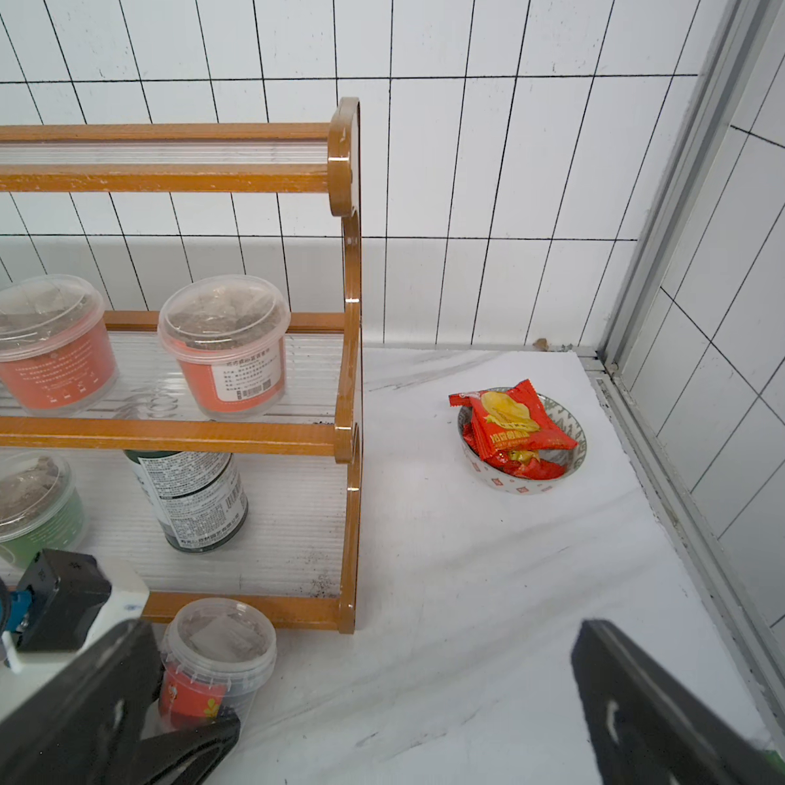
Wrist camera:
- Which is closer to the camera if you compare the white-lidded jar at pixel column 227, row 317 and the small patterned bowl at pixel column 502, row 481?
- the white-lidded jar
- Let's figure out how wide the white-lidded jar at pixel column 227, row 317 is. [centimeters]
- around 7.2 cm
